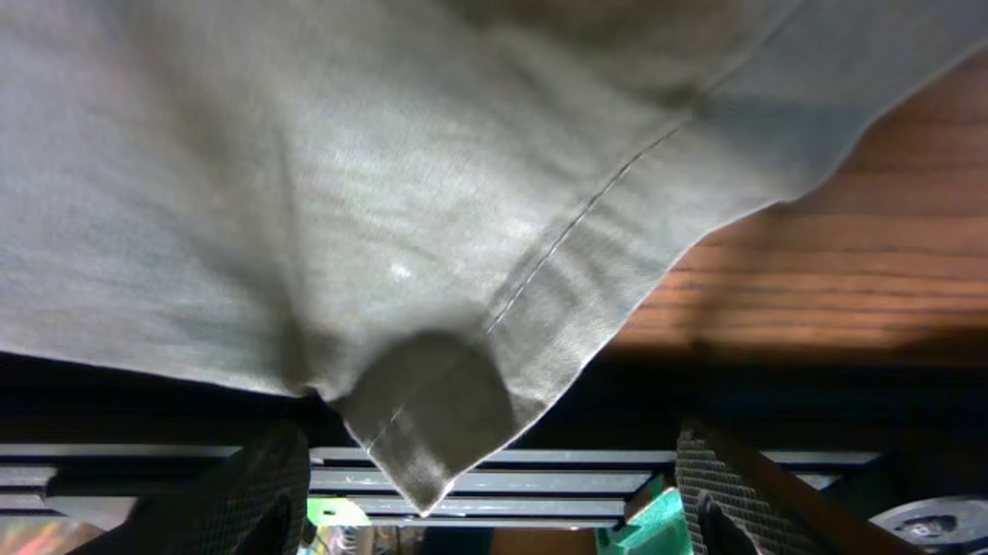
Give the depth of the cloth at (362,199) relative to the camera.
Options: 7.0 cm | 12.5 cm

7.0 cm

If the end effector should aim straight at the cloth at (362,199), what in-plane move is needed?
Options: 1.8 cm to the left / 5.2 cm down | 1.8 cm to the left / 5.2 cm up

1.8 cm to the left / 5.2 cm up

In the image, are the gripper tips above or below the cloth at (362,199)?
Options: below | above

below

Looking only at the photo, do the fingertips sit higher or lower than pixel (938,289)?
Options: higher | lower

lower

